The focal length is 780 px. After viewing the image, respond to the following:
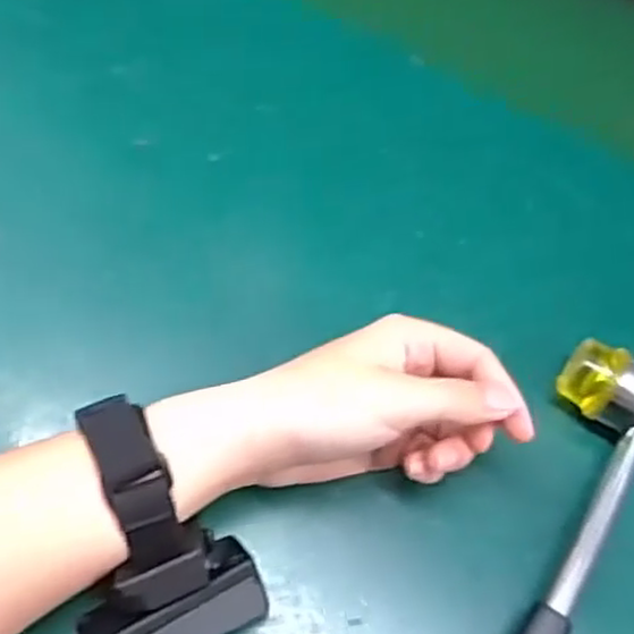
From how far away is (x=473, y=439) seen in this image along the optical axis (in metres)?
0.336

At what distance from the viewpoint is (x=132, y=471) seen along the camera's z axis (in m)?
0.298

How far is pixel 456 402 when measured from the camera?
1.040 feet

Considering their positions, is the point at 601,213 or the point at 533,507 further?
the point at 601,213

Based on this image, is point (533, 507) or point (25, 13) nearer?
point (533, 507)

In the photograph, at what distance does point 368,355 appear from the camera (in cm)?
33.0

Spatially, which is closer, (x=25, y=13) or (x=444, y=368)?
(x=444, y=368)

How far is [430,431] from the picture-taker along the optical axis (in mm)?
353

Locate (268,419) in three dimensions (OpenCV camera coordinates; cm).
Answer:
(-2.0, 4.0, 31.3)

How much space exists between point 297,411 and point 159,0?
0.326m

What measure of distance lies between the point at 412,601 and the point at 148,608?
0.116 metres

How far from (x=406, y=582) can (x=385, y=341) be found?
105 millimetres

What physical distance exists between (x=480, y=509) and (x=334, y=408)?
0.099 m

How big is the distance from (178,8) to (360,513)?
13.57 inches

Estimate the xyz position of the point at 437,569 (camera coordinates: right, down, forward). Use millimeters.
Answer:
(53, 111, 353)

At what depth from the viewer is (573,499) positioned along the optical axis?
375 mm

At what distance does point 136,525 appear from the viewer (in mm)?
298

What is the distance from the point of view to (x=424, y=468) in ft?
1.081

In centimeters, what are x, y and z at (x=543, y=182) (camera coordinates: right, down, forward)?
(13.6, -8.2, 46.5)

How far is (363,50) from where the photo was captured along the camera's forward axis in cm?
49.2

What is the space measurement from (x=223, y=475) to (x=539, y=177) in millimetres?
274
